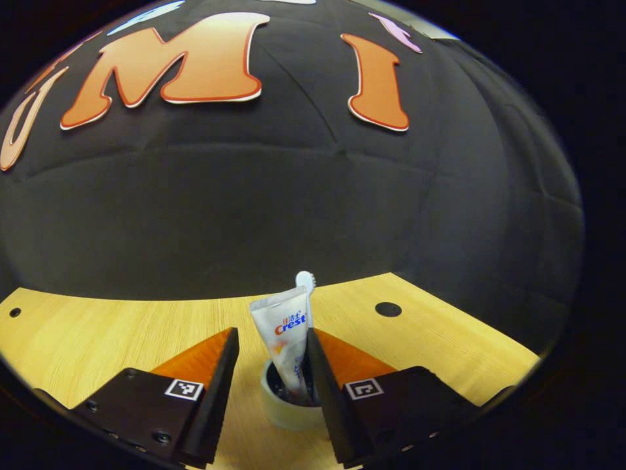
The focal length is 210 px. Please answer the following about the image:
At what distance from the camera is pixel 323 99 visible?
0.998 ft

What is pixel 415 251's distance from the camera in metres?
0.564

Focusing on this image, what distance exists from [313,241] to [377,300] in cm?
20.2

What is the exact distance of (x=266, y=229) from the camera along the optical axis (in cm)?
35.0

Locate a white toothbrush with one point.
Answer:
(305, 281)

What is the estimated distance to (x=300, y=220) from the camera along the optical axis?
1.219 feet

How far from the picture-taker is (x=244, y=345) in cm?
25.8

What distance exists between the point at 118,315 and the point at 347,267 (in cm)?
50.1

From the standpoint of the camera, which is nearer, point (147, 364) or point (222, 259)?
point (147, 364)

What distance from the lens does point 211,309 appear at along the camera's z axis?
33.4 centimetres

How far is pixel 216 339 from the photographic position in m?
0.112

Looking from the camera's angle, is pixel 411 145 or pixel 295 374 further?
pixel 411 145

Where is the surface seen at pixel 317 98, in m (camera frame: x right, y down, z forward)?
(0.023, -0.273, 0.300)

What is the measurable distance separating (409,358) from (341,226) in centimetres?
30.2

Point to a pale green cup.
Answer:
[291, 412]

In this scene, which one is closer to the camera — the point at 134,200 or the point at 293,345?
the point at 293,345

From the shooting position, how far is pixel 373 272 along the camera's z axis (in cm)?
51.4

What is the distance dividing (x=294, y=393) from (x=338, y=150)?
0.392 m

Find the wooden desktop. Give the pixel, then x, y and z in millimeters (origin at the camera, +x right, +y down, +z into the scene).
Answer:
(116,333), at (-316, 192, 192)

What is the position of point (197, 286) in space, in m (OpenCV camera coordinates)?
(-0.211, 0.109, 0.333)

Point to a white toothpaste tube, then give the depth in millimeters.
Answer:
(282, 329), 111 millimeters
